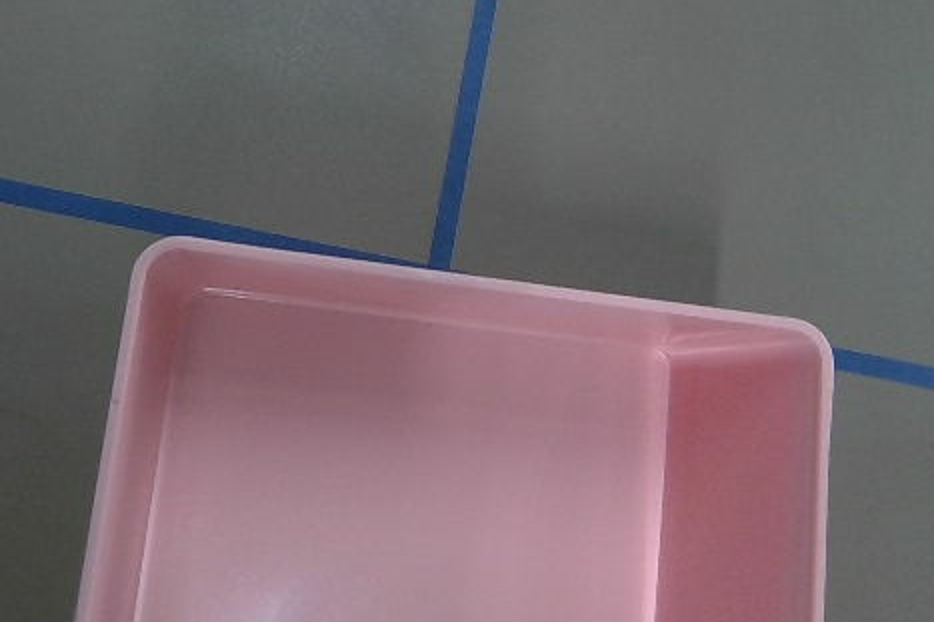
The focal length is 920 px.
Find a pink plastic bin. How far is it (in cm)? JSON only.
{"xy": [381, 475], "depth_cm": 39.9}
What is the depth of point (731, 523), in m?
0.365
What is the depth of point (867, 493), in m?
0.428
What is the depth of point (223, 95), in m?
0.417
